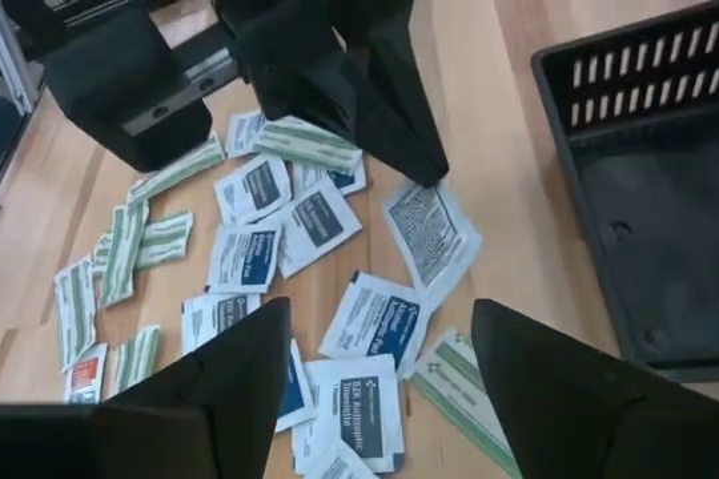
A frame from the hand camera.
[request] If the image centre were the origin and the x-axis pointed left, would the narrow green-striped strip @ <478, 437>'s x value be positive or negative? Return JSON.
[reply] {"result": "negative"}
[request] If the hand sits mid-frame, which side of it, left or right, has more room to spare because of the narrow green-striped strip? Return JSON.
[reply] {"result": "left"}
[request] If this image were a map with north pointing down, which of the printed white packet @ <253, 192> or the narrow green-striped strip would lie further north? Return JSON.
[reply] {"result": "the narrow green-striped strip"}
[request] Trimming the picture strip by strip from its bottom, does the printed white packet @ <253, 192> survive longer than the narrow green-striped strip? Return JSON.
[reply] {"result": "yes"}
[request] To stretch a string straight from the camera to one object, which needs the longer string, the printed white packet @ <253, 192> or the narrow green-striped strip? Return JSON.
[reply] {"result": "the printed white packet"}
